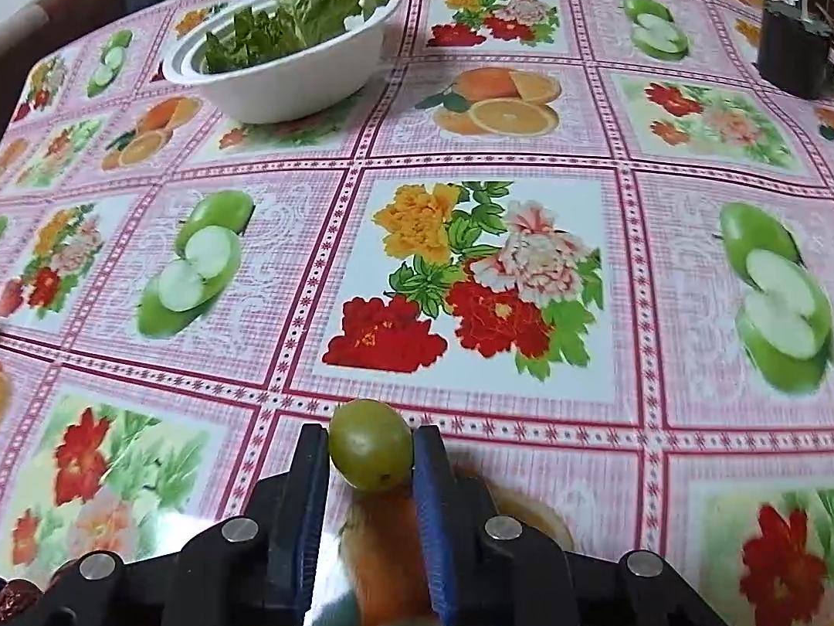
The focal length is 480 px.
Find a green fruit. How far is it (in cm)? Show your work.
Location: (368, 434)
Edges: (370, 400), (370, 491)
Span in pixels = 491 - 400 = 91 px
Actual span ≈ 2.4 cm
Distance from the camera = focal length × actual span / span in pixels = 480 × 2.4 / 91 = 12.7 cm
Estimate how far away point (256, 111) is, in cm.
24.3
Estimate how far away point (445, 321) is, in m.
0.16
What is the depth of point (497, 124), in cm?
21.9
